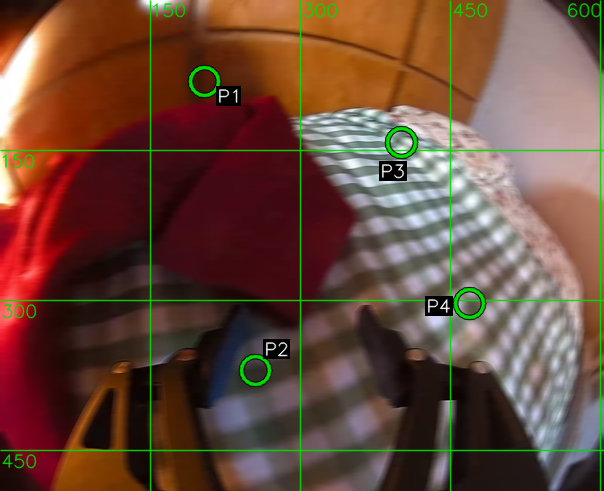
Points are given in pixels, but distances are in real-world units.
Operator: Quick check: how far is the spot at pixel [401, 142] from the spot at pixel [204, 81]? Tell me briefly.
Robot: Looks like 31.2 cm.
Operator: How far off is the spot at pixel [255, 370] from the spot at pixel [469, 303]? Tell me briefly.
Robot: Roughly 16.7 cm.
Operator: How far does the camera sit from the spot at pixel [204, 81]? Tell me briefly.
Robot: Around 25.5 cm.
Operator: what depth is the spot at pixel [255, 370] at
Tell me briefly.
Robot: About 10.3 cm.
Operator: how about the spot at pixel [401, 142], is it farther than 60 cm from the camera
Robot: No
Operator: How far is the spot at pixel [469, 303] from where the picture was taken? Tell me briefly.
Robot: 15.2 cm, roughly.
